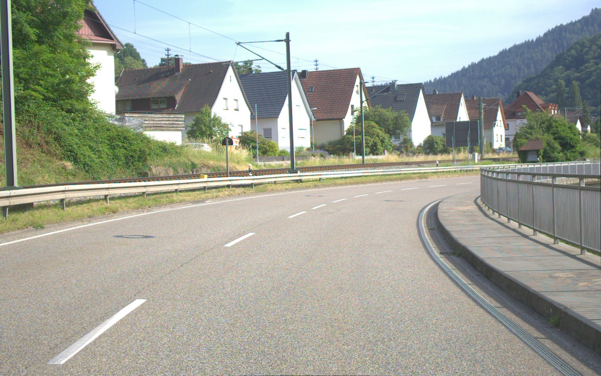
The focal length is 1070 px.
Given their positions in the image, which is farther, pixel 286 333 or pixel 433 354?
pixel 286 333

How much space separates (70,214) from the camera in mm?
24648

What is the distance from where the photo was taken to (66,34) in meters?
52.7

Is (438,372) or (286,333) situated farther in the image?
(286,333)

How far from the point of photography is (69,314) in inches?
420

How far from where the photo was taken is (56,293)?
12401 millimetres

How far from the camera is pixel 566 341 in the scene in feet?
31.6

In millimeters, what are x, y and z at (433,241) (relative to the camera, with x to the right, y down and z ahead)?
(2757, 1159, 22003)

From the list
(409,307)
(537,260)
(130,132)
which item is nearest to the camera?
(409,307)

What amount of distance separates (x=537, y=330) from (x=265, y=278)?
4.96 meters

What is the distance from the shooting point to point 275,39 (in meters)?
59.5

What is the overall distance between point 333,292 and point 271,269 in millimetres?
2674

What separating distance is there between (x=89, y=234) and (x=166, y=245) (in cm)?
289

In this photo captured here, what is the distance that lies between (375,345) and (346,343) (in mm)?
251

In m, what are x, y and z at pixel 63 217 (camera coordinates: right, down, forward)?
(-5.23, 0.75, 23.86)

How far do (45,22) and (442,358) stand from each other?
47.1 m

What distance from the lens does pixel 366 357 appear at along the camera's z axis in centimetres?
849

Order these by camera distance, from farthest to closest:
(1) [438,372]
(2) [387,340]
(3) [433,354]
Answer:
(2) [387,340] → (3) [433,354] → (1) [438,372]

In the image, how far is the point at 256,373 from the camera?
7915 mm

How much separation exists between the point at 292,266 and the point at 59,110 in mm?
36633

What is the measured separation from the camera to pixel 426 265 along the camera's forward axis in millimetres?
16741

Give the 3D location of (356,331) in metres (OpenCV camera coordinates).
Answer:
(0.54, 1.36, 9.98)

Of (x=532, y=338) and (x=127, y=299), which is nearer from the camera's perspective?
(x=532, y=338)
